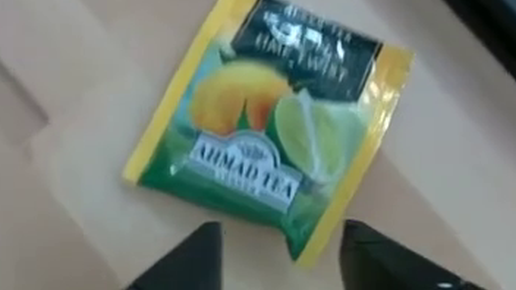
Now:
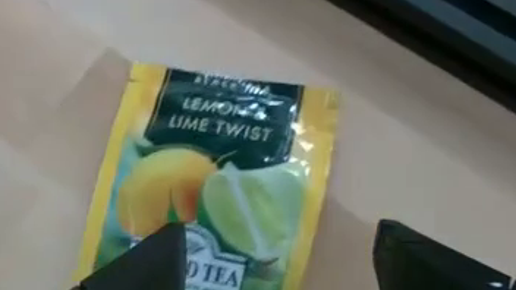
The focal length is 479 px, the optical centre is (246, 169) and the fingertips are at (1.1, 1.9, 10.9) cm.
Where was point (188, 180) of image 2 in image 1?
[263, 96]
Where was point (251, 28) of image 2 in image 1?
out of view
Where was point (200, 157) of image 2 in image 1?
[278, 78]
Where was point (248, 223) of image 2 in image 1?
[310, 146]
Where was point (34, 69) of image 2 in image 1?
out of view
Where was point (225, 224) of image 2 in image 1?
[289, 142]
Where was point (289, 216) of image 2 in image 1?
[347, 150]
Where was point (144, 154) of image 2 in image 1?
[225, 61]
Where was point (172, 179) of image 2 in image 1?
[248, 91]
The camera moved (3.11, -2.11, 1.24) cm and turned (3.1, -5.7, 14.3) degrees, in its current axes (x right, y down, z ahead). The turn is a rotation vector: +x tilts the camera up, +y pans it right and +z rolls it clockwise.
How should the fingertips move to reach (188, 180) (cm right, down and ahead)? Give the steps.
Match in image 1: (263, 96)
Lens distortion: small
Without the rotation = (263, 96) rotated by (-3.1, 5.7, -14.3) degrees = (295, 114)
Parallax in x = 295 - 188 = 107 px
Pixels from centre = 295 - 246 = 49 px
Depth = (focal length * move right - pixels from centre * move ahead) / parallax = (479 * 3.11 - 49 * 1.24) / 107 = (1489.69 - 60.76) / 107 = 1428.93 / 107 = 13.4 cm
Right of the camera = (x - centre x) * depth / focal length = (188 - 246) * 13.4 / 479 = -1.6 cm
Down from the camera = (y - centre y) * depth / focal length = (180 - 169) * 13.4 / 479 = 0.3 cm
From the fingertips = (right, down, depth) - fingertips = (-1.6, 0.3, 13.4) - (1.1, 1.9, 10.9) = (-2.7, -1.6, 2.5) cm
Is that point where the fingertips would close? no
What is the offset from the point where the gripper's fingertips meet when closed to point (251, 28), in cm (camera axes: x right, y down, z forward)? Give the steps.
Match in image 1: out of view, so can't triangulate
Estimated depth ≈ 15.3 cm
Right of the camera = (x - centre x) * depth / focal length = (251 - 246) * 15.3 / 479 = 0.2 cm
Down from the camera = (y - centre y) * depth / focal length = (28 - 169) * 15.3 / 479 = -4.5 cm
From the fingertips = (right, down, depth) - fingertips = (0.2, -4.5, 15.3) - (1.1, 1.9, 10.9) = (-0.9, -6.4, 4.4) cm
Is that point where the fingertips would close? no
